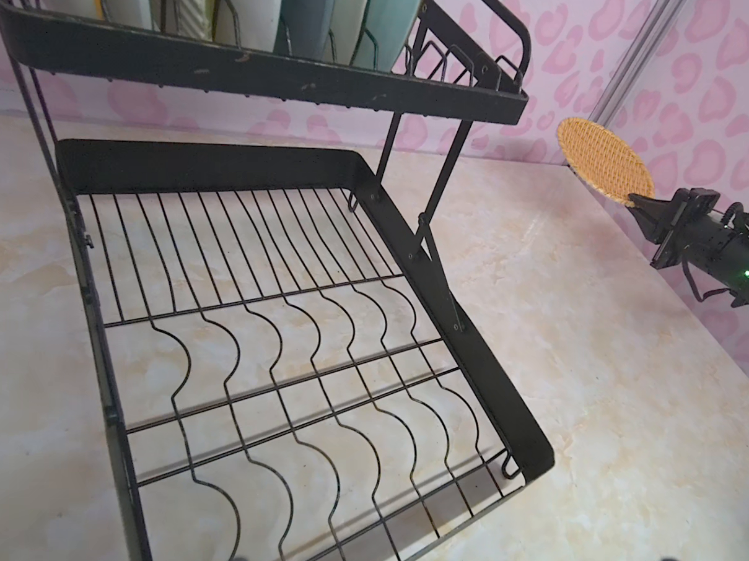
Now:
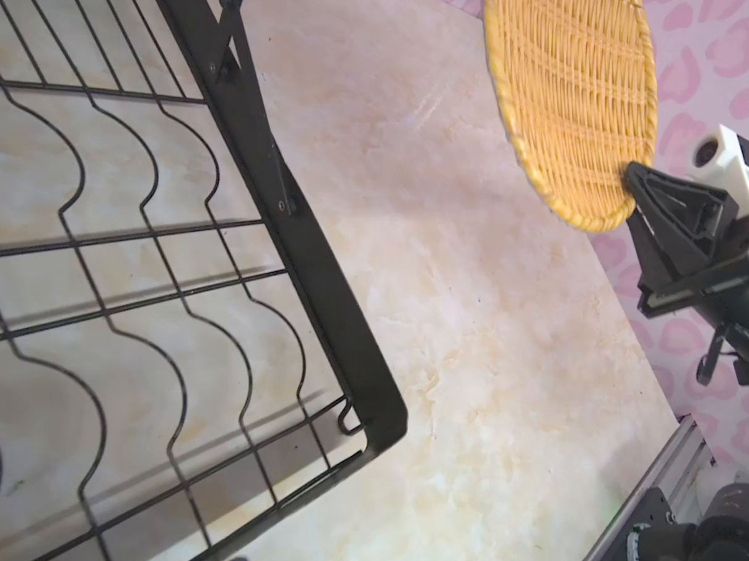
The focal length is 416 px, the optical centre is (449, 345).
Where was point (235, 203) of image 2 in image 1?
[425, 331]
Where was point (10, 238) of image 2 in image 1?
[323, 366]
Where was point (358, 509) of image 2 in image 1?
[523, 535]
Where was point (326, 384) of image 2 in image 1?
[492, 443]
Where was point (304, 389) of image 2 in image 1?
[479, 445]
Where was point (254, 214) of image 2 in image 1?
[436, 335]
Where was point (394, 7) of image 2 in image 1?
[501, 179]
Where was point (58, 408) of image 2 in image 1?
[351, 456]
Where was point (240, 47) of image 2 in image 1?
[428, 243]
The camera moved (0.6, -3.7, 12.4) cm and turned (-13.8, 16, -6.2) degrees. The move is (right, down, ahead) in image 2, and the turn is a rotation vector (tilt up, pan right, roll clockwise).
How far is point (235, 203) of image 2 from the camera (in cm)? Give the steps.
Match in image 1: (425, 331)
Lens distortion: small, but non-square pixels can throw off triangulation
Estimated depth ≈ 29.7 cm
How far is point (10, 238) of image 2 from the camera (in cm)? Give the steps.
Match in image 1: (323, 366)
Lens distortion: small
Corrected for the turn = (323, 366) rotated by (13.8, -16, 6.2) degrees = (179, 237)
Parallax in x = 179 - 10 = 169 px
Pixels from centre = 179 - 449 = -270 px
Depth = (focal length · move right - pixels from centre · move ahead) / parallax = (416 · 0.6 - (-270) · 12.4) / 169 = (249.6 - (-3348)) / 169 = 3597.6 / 169 = 21.3 cm
